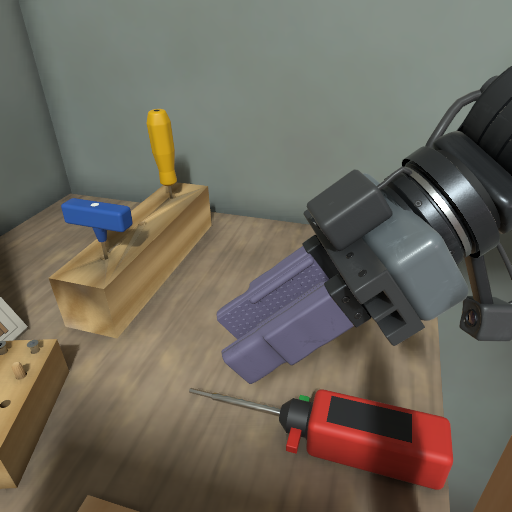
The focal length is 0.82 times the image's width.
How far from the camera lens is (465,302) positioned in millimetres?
279

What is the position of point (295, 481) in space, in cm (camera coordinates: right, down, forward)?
(3.1, 17.9, 33.5)

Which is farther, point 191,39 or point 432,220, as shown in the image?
point 191,39

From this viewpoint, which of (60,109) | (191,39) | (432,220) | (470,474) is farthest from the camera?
(470,474)

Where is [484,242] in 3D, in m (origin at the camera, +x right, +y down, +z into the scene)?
(0.118, -0.007, 0.219)

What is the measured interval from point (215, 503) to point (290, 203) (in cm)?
47.6

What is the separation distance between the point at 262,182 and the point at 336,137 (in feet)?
0.465

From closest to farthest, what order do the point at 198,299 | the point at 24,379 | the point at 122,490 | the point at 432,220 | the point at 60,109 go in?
the point at 432,220 → the point at 122,490 → the point at 24,379 → the point at 198,299 → the point at 60,109

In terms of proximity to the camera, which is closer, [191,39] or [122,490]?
[122,490]

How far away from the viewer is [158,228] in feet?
1.788

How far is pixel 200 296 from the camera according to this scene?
537 mm

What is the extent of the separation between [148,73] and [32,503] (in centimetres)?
57.9

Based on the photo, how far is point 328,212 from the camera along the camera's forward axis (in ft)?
0.732

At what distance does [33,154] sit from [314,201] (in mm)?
662

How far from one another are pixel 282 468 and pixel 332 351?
0.468ft

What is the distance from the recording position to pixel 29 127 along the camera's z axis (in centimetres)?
71.5

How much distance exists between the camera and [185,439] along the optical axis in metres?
0.368

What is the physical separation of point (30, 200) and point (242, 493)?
63.0 centimetres

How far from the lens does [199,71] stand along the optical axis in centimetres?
63.1

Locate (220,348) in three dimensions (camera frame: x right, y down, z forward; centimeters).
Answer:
(-3.9, 10.1, 46.0)

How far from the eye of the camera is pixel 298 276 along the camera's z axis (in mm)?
270

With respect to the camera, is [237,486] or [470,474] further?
[470,474]

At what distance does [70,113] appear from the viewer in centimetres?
73.9
